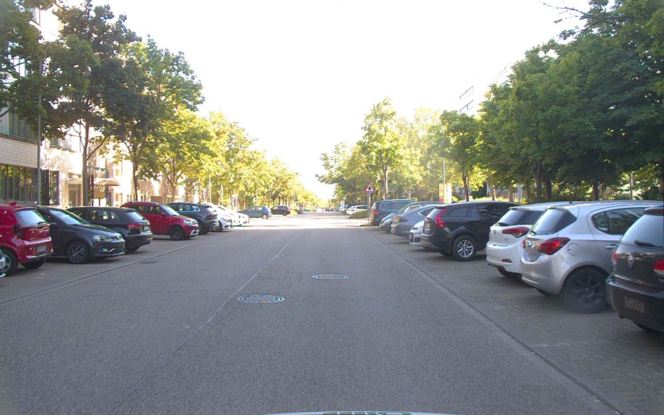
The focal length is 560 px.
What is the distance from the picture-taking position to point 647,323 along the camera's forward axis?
5.70 m

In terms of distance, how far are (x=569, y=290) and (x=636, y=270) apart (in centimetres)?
197

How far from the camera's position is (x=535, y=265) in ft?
26.9

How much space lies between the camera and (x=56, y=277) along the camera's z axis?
39.5ft

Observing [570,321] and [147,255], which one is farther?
[147,255]

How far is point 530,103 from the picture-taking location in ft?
77.6

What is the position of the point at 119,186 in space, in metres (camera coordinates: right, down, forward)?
(-15.89, -1.18, 40.65)

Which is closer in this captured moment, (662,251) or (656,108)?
(662,251)

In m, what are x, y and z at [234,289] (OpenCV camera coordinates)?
(-1.85, 1.46, 10.07)

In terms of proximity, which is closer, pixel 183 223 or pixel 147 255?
pixel 147 255

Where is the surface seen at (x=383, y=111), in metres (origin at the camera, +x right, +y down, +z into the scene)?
(3.50, -6.67, 42.41)

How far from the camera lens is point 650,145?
880 inches

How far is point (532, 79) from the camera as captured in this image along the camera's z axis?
2258cm

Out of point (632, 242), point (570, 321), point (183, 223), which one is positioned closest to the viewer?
point (632, 242)

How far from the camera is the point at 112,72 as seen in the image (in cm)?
2677

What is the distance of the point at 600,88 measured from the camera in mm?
23288

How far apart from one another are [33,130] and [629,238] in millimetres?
29173

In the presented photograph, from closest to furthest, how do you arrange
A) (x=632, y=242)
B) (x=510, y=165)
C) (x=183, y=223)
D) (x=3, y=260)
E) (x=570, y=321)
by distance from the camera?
1. (x=632, y=242)
2. (x=570, y=321)
3. (x=3, y=260)
4. (x=183, y=223)
5. (x=510, y=165)

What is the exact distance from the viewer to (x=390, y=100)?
42047 millimetres

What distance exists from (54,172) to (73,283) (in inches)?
1129

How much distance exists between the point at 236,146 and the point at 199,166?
53.5 ft

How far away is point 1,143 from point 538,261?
30886 mm

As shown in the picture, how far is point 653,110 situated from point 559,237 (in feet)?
50.6
